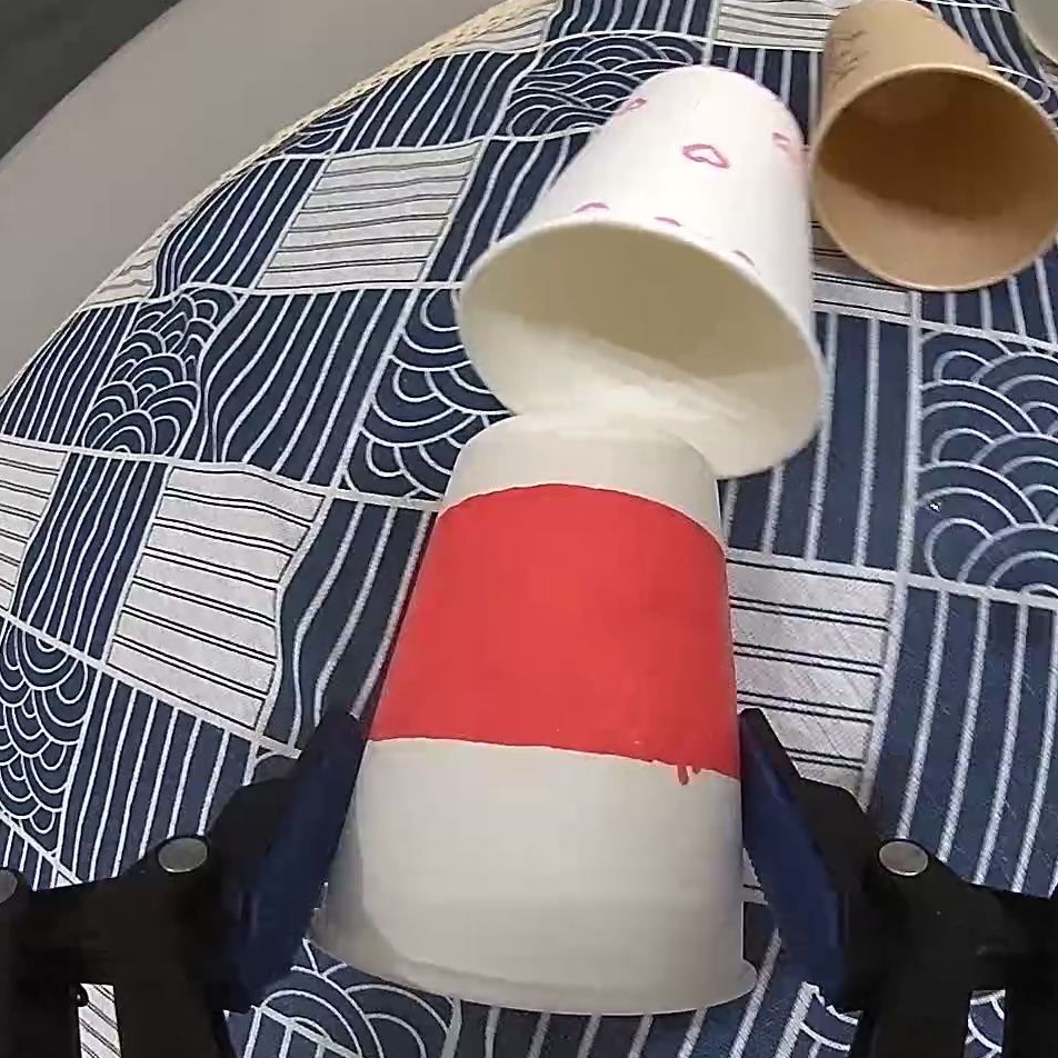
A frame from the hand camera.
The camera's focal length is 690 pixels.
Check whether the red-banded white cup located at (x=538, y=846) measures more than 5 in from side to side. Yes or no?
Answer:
no
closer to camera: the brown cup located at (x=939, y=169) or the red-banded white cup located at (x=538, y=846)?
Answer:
the red-banded white cup
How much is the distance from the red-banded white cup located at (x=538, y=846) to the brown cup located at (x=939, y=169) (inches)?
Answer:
8.5 in
